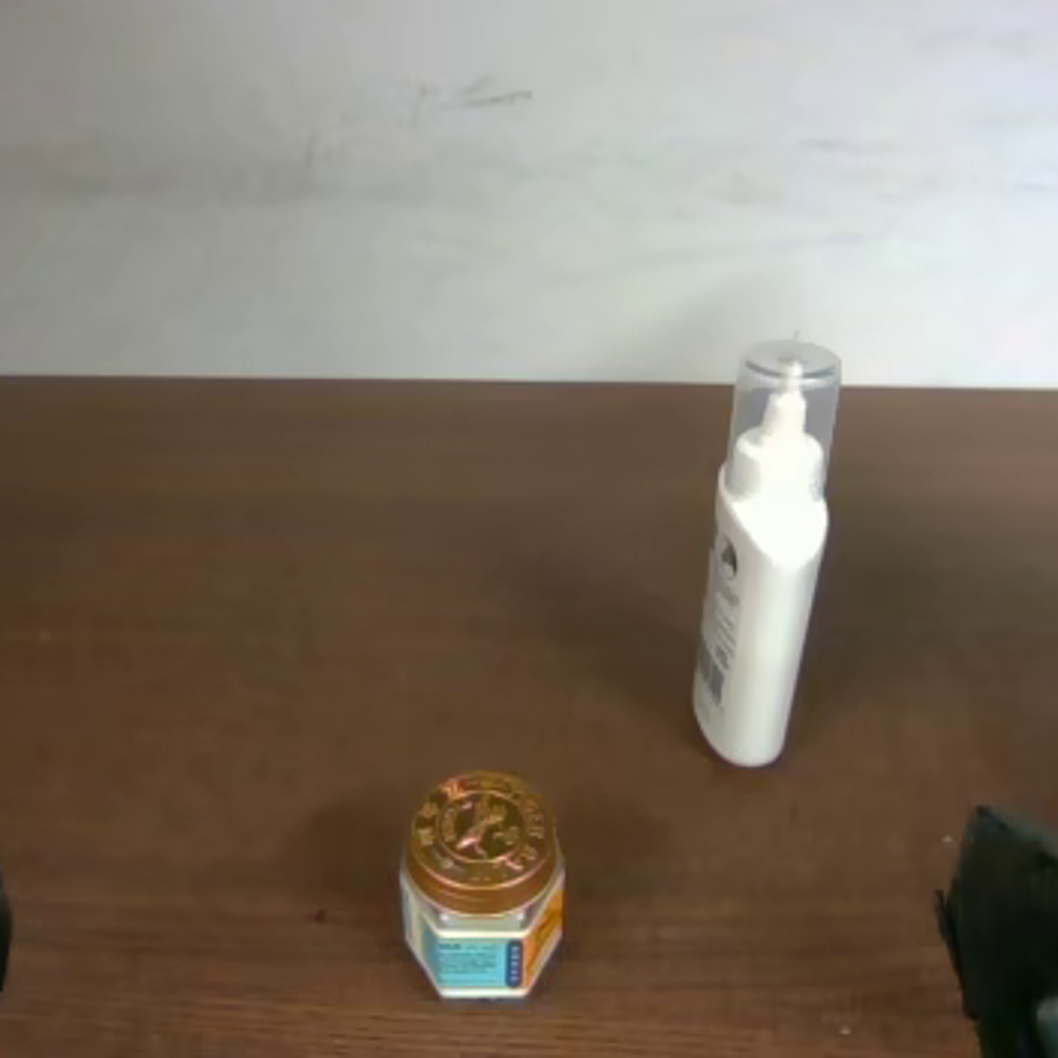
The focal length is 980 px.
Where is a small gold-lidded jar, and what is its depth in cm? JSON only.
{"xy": [479, 879], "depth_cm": 24.7}
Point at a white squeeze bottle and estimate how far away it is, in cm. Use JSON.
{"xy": [773, 521], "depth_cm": 29.6}
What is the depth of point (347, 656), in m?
0.40
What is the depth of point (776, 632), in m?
0.31
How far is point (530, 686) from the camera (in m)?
0.38
